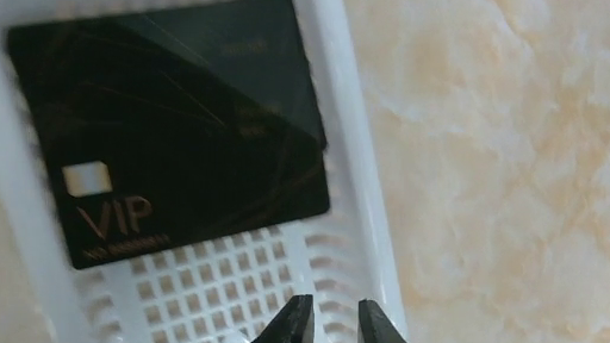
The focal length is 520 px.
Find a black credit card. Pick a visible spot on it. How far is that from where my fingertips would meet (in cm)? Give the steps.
Where the fingertips would meet: pixel (331, 313), depth ≈ 14.9 cm
Black credit card: pixel (169, 92), depth ≈ 15.6 cm
Forward = object depth - fingertip depth = 15.6 - 14.9 = 0.7 cm
Right of the fingertips ≈ -4.9 cm
Down from the fingertips ≈ -6.6 cm
Distance = √(forward² + right² + down²) = √(0.7² + (-4.9)² + (-6.6)²) = 8.2 cm
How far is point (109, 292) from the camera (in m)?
0.18
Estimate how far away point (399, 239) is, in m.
0.23
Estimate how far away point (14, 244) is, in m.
0.17
